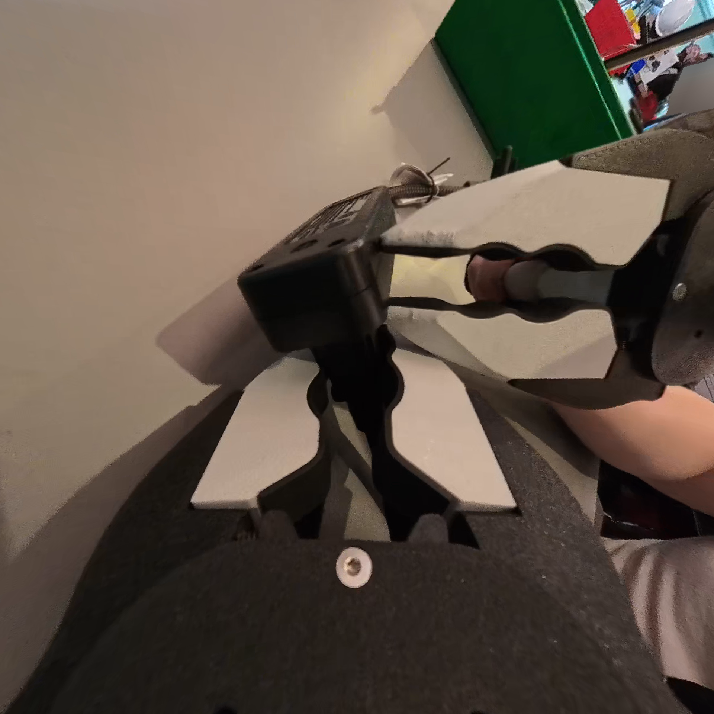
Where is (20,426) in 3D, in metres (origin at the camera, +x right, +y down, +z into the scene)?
(-0.099, 0.020, 0.088)

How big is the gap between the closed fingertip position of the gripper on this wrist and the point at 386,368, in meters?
0.04

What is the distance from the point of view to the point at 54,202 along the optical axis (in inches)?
4.16

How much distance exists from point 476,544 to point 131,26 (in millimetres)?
240

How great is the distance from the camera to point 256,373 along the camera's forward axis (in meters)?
0.13

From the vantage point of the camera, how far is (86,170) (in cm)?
11.4

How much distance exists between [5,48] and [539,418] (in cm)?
38.2

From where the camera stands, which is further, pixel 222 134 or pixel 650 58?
pixel 650 58

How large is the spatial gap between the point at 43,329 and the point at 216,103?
0.456 feet

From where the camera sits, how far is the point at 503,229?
89 millimetres

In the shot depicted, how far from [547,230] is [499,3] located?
1.273 ft

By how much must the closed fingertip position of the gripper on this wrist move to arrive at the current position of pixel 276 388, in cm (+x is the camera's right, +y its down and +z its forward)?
(-2.4, 1.8, -5.0)

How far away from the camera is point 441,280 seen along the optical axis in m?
0.24

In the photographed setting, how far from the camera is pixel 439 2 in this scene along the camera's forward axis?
15.38 inches

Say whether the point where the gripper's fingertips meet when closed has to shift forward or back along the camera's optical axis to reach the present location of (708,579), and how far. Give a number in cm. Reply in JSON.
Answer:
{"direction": "forward", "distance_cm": 9.5}

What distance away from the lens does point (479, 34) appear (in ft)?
1.06

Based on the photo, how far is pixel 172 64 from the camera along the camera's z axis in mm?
146

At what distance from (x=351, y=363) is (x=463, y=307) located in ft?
0.14

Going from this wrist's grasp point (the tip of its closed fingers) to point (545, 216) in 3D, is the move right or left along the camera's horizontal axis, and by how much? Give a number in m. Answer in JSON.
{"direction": "right", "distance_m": 0.058}

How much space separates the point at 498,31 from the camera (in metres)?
0.31

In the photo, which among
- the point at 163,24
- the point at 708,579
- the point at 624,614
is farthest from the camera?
the point at 708,579

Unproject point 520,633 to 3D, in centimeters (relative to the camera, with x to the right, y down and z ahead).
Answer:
(2.3, 3.9, 4.3)

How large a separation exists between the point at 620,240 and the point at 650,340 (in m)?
0.04

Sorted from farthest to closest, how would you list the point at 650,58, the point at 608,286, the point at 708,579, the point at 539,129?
the point at 650,58 > the point at 539,129 > the point at 708,579 > the point at 608,286

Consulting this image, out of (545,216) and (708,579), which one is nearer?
(545,216)

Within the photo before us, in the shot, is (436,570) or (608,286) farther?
(608,286)

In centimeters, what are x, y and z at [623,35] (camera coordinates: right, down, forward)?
(112.4, -135.8, 126.5)
